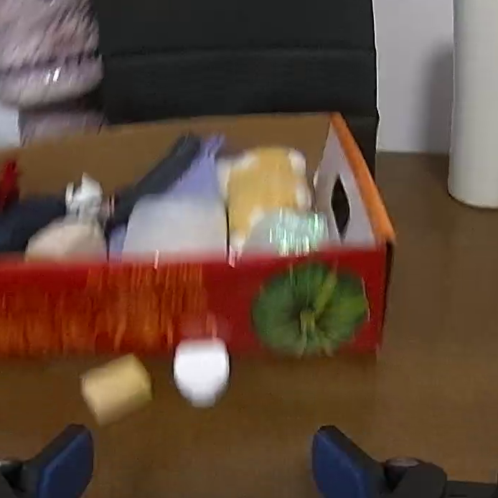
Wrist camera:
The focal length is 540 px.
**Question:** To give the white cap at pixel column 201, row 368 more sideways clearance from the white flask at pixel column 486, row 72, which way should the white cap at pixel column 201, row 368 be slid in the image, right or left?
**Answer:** left

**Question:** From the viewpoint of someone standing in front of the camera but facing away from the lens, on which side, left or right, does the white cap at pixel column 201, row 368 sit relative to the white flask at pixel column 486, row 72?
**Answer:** left

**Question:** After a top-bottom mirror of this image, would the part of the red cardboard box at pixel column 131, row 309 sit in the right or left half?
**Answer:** left

